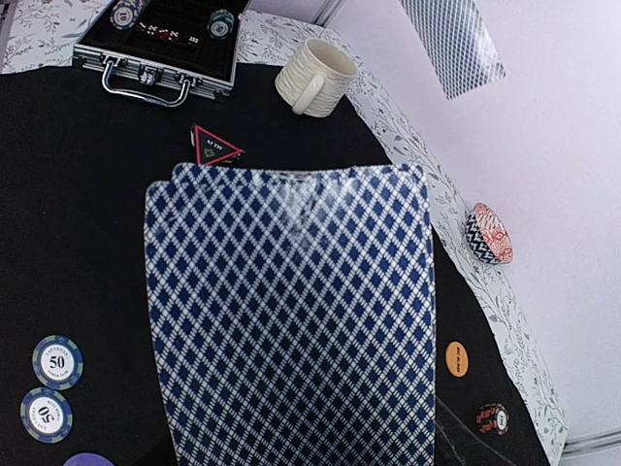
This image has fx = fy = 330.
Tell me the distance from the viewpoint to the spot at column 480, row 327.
17in

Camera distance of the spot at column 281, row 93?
18in

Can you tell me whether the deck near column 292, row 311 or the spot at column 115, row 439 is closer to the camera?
the deck near column 292, row 311

